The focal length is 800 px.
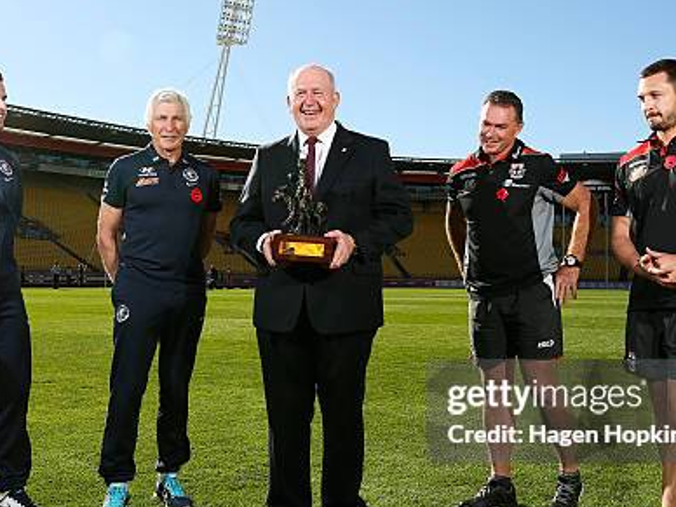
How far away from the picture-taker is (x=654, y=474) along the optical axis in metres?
4.75

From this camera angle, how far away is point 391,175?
3.60m

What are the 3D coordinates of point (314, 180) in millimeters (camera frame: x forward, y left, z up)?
(3576, 105, 324)

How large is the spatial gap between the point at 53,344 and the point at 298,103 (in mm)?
9200

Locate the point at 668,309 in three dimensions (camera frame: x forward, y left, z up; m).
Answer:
(3.28, -1.35, -0.23)

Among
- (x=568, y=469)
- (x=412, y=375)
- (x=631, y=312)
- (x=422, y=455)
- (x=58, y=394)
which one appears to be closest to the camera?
(x=631, y=312)

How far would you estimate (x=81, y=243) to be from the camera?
47.7 m

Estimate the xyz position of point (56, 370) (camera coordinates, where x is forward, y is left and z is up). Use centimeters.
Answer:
(889, 315, -131)

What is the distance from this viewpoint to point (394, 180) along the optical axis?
3.59 m

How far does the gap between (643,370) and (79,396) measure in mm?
5366

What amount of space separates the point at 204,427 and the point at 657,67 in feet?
13.2

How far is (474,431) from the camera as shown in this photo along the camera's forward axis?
19.5 ft

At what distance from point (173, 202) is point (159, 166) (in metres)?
0.20

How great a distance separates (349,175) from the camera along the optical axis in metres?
3.54

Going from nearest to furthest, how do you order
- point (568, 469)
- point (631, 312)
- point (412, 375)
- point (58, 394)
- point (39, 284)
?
point (631, 312)
point (568, 469)
point (58, 394)
point (412, 375)
point (39, 284)

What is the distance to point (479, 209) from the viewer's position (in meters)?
4.27

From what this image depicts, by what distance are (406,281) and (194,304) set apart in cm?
5073

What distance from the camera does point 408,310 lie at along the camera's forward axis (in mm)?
21795

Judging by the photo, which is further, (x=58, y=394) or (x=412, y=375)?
(x=412, y=375)

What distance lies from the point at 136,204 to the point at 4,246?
0.65 metres

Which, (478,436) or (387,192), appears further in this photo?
(478,436)

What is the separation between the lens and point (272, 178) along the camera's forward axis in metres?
3.64

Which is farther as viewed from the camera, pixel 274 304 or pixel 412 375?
pixel 412 375
